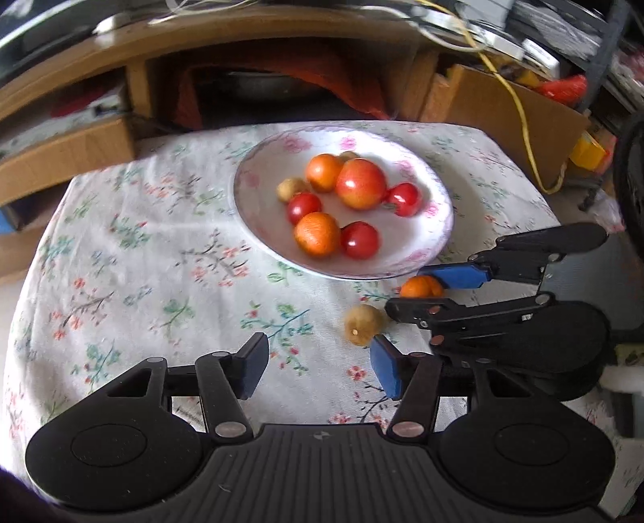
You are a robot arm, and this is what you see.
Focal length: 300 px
pixel (393, 367) or pixel (222, 185) farther away ... Pixel (222, 185)
pixel (482, 366) or pixel (194, 288) farther away ... Pixel (194, 288)
pixel (240, 238) or pixel (428, 96) farther away ... Pixel (428, 96)
